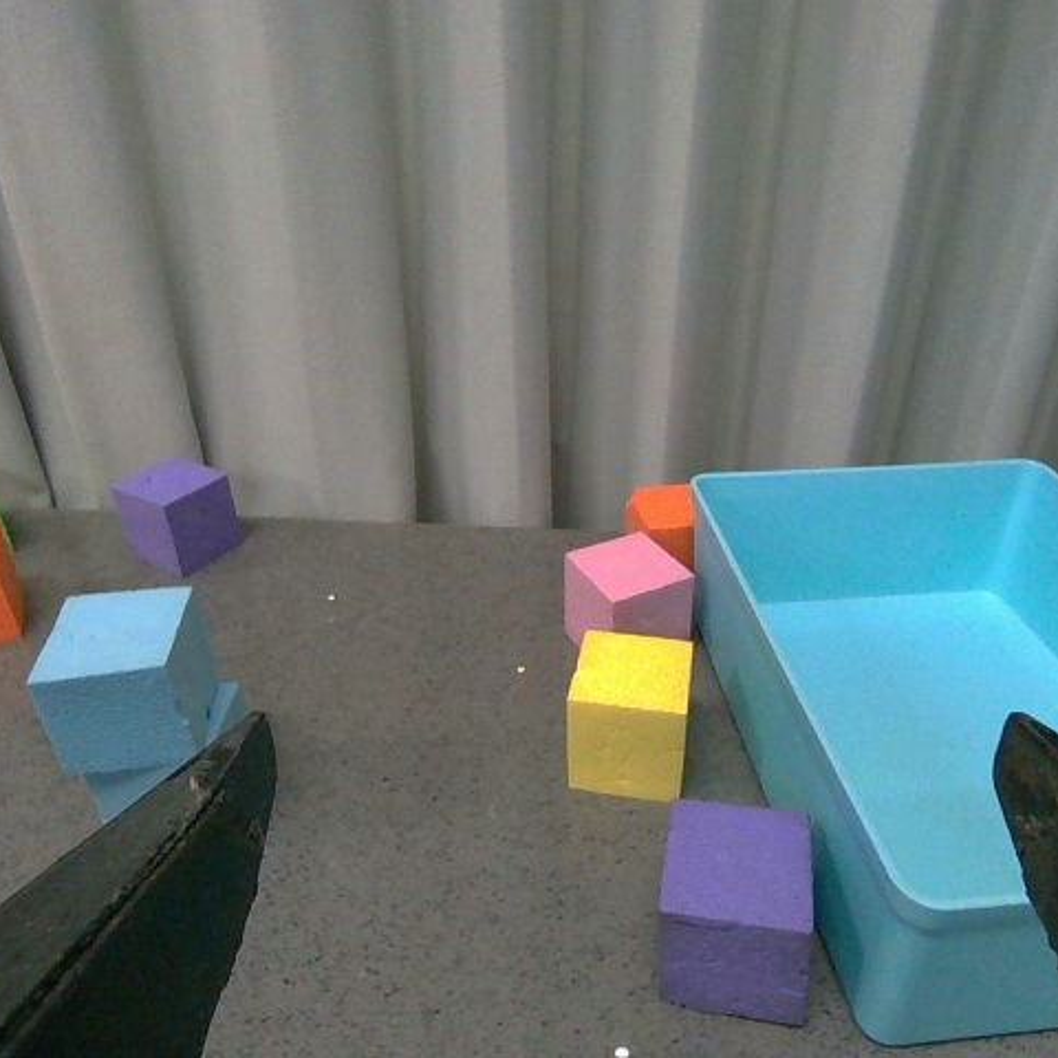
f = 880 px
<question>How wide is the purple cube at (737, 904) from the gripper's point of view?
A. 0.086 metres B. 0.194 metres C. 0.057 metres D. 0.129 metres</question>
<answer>C</answer>
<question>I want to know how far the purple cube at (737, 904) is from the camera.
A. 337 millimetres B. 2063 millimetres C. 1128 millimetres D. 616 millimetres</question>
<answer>A</answer>
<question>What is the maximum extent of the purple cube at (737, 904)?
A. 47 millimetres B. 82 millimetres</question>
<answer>B</answer>
